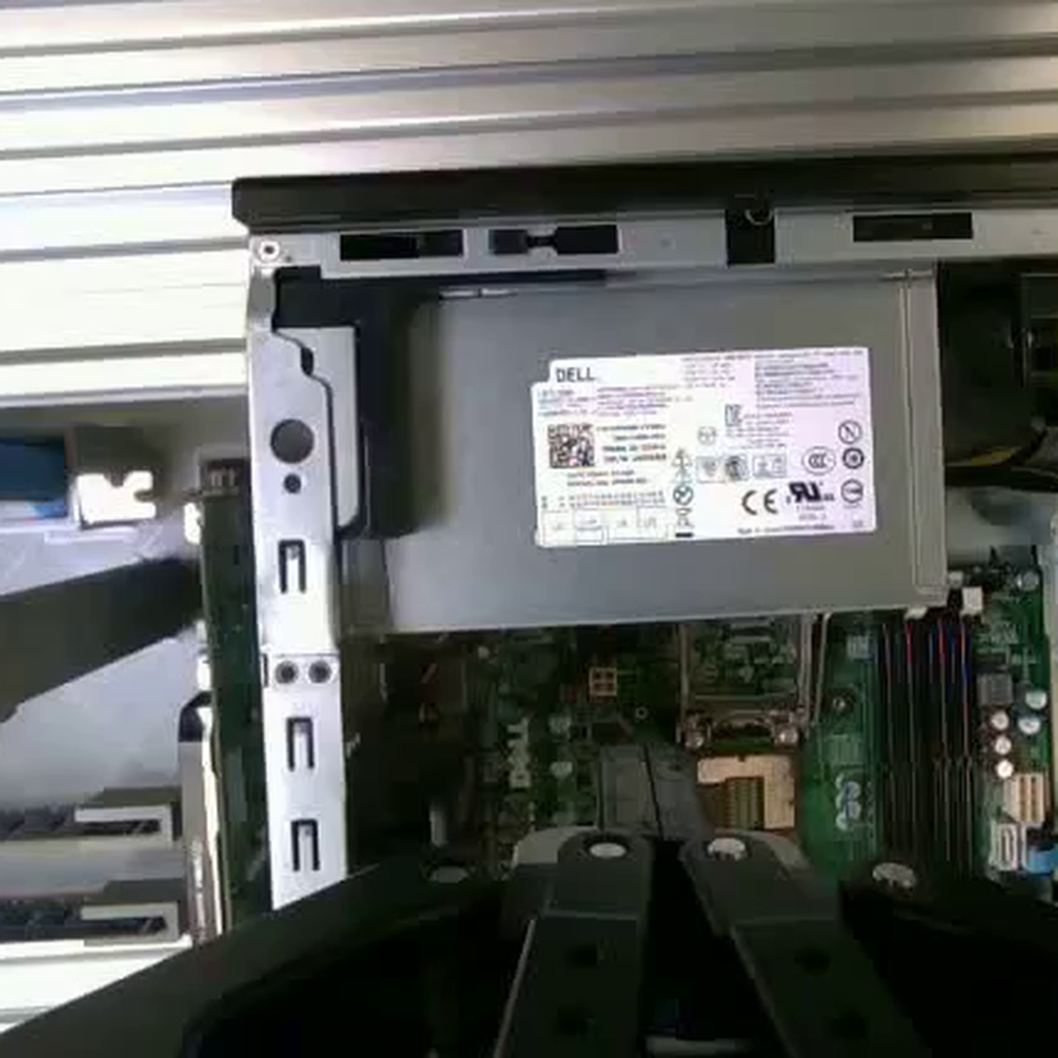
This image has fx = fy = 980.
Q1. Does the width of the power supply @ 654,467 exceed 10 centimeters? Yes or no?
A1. no

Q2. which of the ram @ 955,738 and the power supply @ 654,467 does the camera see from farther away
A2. In this photo, of the ram @ 955,738 and the power supply @ 654,467, the more distant one is the ram.

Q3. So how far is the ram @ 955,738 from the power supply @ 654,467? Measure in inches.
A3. The direct distance between the ram @ 955,738 and the power supply @ 654,467 works out to 8.3 inches.

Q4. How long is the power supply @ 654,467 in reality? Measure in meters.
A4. From one end to the other, the power supply @ 654,467 is roughly 0.121 meters.

